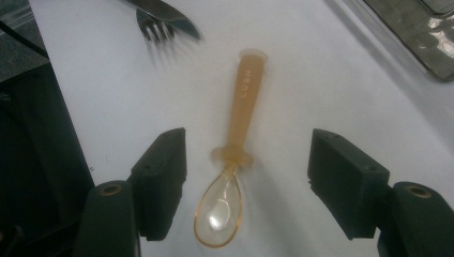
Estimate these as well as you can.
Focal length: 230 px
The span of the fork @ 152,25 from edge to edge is 2 centimetres.
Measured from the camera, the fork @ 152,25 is 19 centimetres away.
